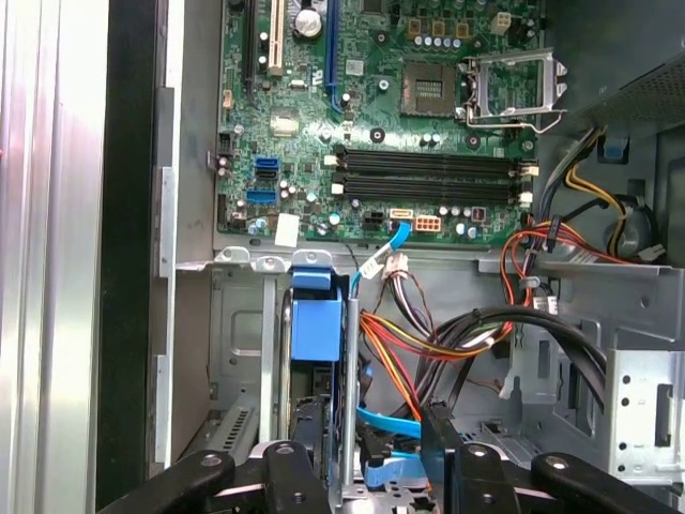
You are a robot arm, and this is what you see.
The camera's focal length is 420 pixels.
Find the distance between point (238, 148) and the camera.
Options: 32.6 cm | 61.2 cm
32.6 cm
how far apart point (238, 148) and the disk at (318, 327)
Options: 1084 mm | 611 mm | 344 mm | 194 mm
194 mm
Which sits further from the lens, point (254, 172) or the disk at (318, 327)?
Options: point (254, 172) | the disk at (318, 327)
point (254, 172)
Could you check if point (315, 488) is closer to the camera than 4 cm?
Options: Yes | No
No
